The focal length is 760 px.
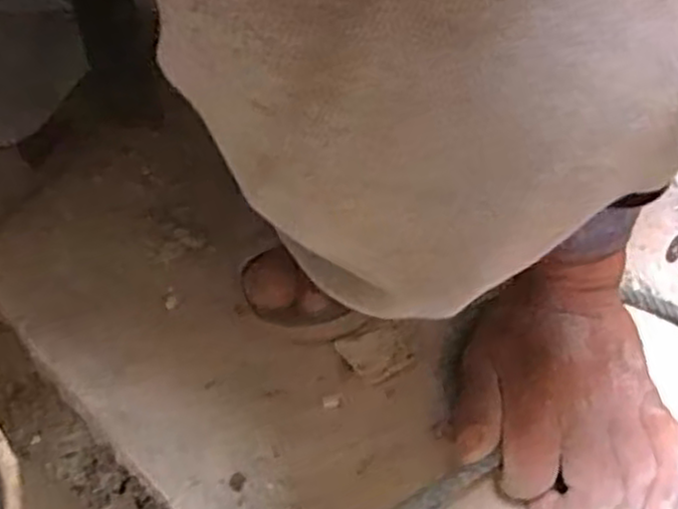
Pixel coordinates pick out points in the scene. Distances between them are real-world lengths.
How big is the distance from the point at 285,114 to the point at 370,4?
23mm

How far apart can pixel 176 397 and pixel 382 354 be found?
111 millimetres

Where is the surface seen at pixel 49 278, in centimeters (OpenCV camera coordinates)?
(-16.4, 1.5, 48.2)

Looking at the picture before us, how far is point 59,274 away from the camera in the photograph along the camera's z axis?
48.4 cm

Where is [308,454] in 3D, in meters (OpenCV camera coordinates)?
(-0.013, 0.103, 0.399)

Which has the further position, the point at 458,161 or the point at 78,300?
the point at 78,300

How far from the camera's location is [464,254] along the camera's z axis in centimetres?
13.2

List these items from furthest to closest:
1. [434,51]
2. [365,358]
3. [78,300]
1. [78,300]
2. [365,358]
3. [434,51]

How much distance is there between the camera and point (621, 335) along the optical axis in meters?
0.392

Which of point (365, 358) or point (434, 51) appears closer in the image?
point (434, 51)

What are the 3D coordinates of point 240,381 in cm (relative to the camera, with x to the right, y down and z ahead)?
(-5.0, 6.9, 42.6)

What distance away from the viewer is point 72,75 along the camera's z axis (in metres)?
0.489

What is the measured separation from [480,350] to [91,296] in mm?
233

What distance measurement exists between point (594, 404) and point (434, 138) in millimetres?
278

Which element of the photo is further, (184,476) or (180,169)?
(180,169)

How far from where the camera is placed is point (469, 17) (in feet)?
0.329

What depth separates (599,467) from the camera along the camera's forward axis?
12.90 inches

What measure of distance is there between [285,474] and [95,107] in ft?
0.876

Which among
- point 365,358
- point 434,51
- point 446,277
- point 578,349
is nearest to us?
point 434,51

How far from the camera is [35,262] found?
48.8 centimetres

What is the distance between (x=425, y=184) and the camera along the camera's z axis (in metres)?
0.120

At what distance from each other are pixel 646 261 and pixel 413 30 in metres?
0.407

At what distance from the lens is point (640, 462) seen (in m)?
0.337
